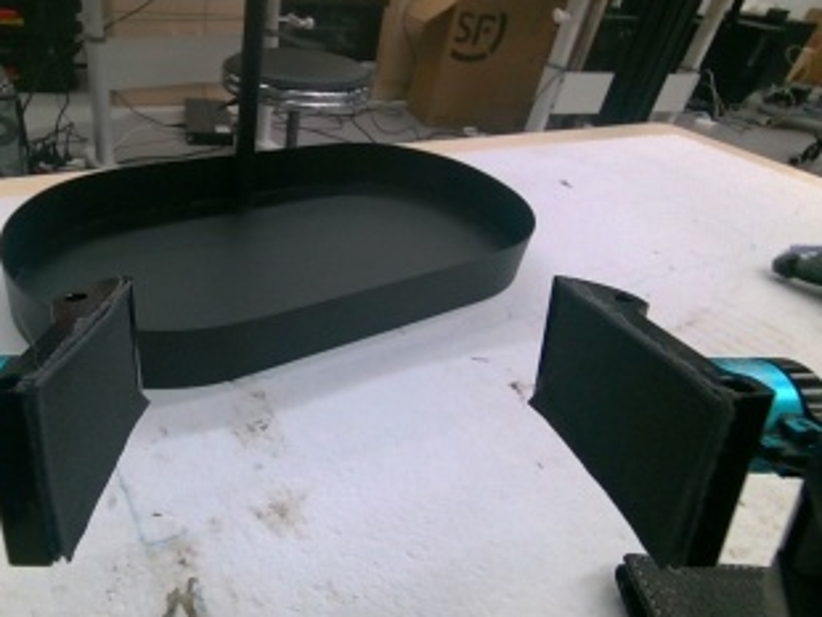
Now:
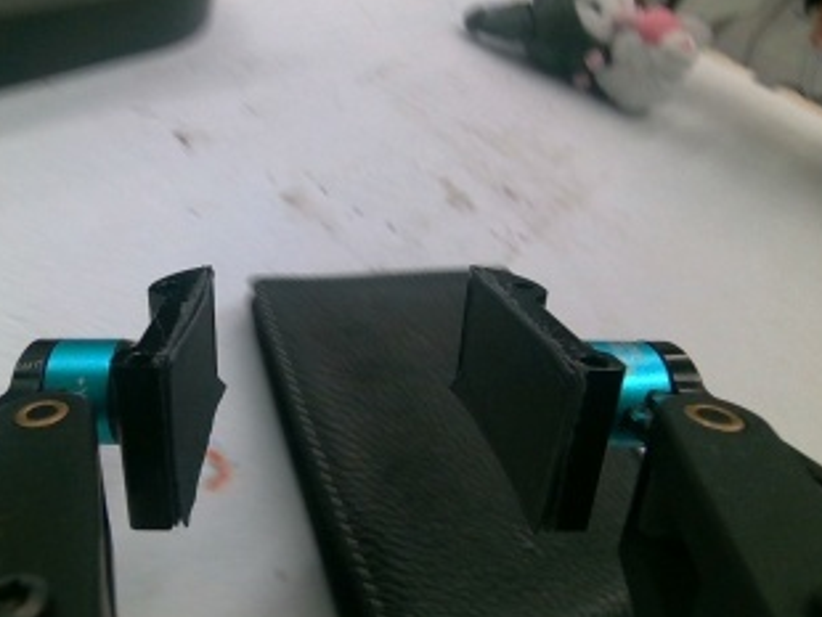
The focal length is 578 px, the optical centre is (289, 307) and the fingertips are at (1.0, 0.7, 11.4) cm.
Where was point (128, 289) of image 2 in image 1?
[493, 539]
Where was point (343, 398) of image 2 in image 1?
out of view
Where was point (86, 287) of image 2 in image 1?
[458, 530]
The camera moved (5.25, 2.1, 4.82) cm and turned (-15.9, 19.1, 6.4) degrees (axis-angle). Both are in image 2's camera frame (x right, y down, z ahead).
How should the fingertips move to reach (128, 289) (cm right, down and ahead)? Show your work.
In image 1: (493, 539)
Lens distortion: small
Without the rotation = (493, 539) rotated by (15.9, -19.1, -6.4) degrees = (299, 348)
Parallax in x = 299 - 128 = 171 px
Pixels from centre = 299 - 289 = 10 px
Depth = (focal length × move right - pixels from centre × move ahead) / parallax = (578 × 5.25 - 10 × 4.82) / 171 = (3034.5 - 48.2) / 171 = 2986.3 / 171 = 17.5 cm
Right of the camera = (x - centre x) × depth / focal length = (128 - 289) × 17.5 / 578 = -4.9 cm
Down from the camera = (y - centre y) × depth / focal length = (289 - 307) × 17.5 / 578 = -0.5 cm
Offset = (right, down, depth) - fingertips = (-4.9, -0.5, 17.5) - (1.0, 0.7, 11.4) = (-5.9, -1.2, 6.1) cm
Would the fingertips close on that exact spot? no
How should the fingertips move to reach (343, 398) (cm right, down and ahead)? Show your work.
In image 1: out of view, so can't triangulate
Depth by eye ≈ 15.4 cm
Right of the camera = (x - centre x) × depth / focal length = (343 - 289) × 15.4 / 578 = 1.4 cm
Down from the camera = (y - centre y) × depth / focal length = (398 - 307) × 15.4 / 578 = 2.4 cm
Offset = (right, down, depth) - fingertips = (1.4, 2.4, 15.4) - (1.0, 0.7, 11.4) = (0.4, 1.7, 4.0) cm
Would the fingertips close on that exact spot? no
